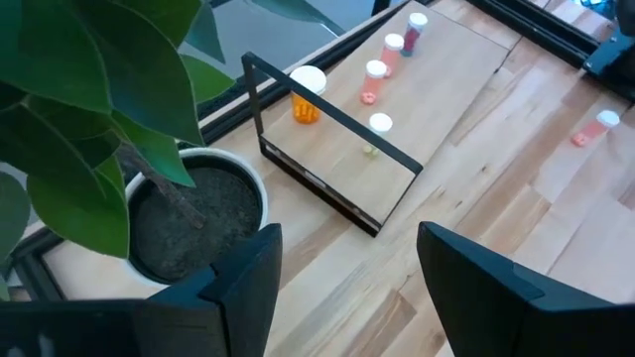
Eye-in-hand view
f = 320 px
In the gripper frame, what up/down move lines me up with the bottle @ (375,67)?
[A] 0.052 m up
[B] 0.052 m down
A
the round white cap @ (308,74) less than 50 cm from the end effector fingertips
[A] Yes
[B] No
A
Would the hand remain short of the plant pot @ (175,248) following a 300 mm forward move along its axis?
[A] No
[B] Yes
A
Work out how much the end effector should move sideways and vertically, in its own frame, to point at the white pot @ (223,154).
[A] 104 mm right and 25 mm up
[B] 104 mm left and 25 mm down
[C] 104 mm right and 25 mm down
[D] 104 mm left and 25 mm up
B
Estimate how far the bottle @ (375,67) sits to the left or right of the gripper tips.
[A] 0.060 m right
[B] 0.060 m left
A
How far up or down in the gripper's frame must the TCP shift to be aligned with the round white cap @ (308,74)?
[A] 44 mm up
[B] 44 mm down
A
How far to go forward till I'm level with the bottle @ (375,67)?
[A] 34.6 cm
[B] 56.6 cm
A
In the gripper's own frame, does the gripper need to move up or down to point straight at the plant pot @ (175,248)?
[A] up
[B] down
B
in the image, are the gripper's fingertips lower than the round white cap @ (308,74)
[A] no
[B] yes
B
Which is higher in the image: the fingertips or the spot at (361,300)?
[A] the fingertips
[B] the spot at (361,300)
A
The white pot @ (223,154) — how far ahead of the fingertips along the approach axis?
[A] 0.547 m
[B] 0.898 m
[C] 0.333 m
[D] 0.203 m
D
